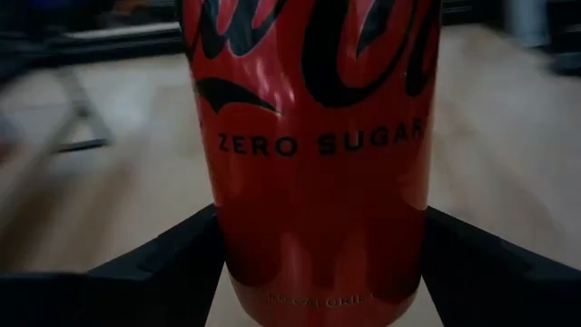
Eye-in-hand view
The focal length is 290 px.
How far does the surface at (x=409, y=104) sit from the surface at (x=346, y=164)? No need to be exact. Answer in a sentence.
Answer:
Between the surface at (x=346, y=164) and the surface at (x=409, y=104), the distance is 2 cm.
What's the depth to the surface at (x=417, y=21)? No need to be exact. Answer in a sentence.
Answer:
The distance between the lens and the surface at (x=417, y=21) is 6 cm.
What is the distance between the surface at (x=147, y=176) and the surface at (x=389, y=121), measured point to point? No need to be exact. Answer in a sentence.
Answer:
The 3D distance between the surface at (x=147, y=176) and the surface at (x=389, y=121) comes to 24 cm.
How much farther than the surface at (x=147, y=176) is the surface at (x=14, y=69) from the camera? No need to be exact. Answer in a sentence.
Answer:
The additional distance from the camera to the surface at (x=14, y=69), beyond the surface at (x=147, y=176), is 19 cm.
